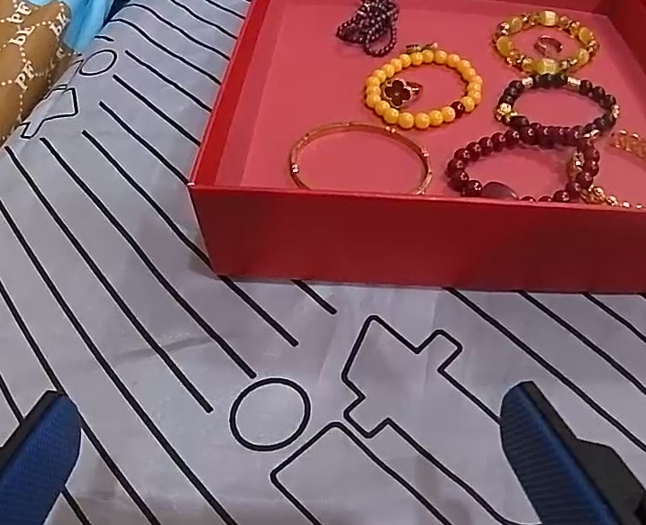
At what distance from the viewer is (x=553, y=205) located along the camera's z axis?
0.161 metres

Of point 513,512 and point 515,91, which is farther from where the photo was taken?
point 515,91

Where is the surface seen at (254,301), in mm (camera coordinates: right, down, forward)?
(-25, 14, 203)

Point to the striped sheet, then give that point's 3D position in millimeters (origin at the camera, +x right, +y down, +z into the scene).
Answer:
(195,369), at (-43, 37, 186)

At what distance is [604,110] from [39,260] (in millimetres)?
291

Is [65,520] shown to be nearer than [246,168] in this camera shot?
Yes

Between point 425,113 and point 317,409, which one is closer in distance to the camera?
point 317,409

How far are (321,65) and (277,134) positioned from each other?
62mm

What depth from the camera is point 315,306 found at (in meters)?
0.201

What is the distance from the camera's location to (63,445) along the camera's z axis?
0.319ft

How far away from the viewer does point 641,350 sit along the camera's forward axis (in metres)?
0.184

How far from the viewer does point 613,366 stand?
18.2 cm

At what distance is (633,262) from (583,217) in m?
0.038

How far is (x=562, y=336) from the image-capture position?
190mm

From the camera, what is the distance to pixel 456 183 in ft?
0.750

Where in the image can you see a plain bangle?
(359, 158)

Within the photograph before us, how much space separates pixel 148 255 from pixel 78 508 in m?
0.103

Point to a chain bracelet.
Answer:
[641, 171]

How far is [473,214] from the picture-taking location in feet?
0.546

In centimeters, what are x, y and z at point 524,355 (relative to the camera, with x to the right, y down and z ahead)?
(7.2, 3.3, 18.7)
